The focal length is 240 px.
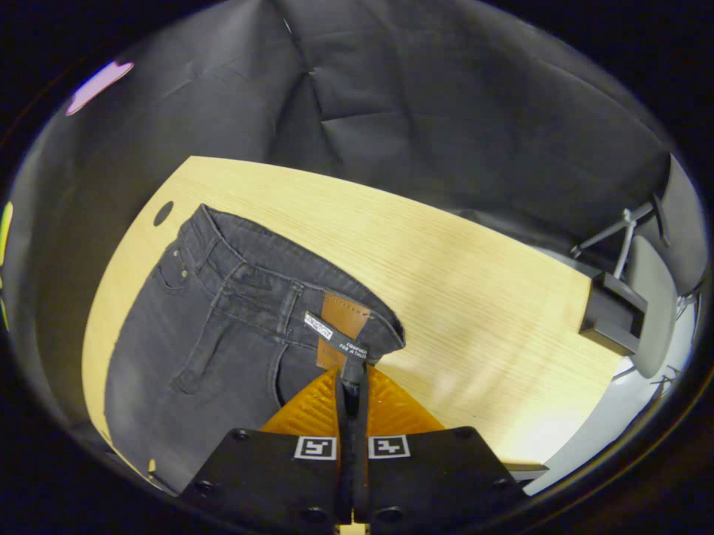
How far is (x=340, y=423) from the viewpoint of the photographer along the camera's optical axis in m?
0.081

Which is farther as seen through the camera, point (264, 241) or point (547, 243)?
point (547, 243)

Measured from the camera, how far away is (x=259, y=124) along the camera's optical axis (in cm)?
56.3

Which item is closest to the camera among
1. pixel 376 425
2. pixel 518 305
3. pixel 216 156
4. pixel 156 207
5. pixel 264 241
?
pixel 376 425

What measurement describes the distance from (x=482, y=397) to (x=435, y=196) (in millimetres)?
976

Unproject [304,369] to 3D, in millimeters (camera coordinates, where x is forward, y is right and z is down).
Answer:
(156, -38, 84)

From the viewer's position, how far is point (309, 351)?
0.162 meters

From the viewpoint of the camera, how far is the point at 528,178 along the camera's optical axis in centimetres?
65.8

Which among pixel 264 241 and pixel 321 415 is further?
pixel 264 241

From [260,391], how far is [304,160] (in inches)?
33.38

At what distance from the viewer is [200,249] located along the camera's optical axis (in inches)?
9.28

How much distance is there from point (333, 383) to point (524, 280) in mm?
162

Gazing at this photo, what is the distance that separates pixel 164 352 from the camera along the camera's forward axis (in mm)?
190

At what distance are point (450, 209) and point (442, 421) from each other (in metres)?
1.043

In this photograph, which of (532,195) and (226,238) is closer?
(226,238)

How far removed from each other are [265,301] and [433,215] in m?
0.166

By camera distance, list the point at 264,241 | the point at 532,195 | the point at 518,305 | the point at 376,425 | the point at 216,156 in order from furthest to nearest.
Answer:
the point at 532,195 > the point at 216,156 > the point at 264,241 > the point at 518,305 > the point at 376,425

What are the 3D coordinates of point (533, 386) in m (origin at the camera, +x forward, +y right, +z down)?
(0.118, 0.131, 0.097)

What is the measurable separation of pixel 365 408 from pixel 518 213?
1.100m

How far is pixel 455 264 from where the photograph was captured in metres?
0.174

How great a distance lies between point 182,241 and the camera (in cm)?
25.5

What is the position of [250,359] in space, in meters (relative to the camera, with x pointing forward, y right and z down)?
(0.168, -0.087, 0.085)

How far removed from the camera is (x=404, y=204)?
0.683 feet
